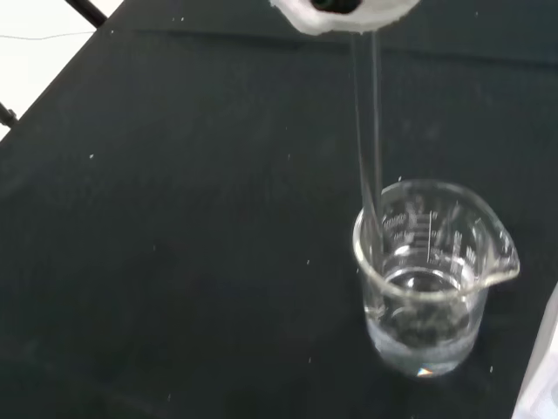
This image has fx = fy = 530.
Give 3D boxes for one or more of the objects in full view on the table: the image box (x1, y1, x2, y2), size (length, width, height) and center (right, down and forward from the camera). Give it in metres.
- clear glass beaker: [353, 181, 520, 376]; [0.069, 0.067, 0.097]; [0.078, 0.042, 0.291] m

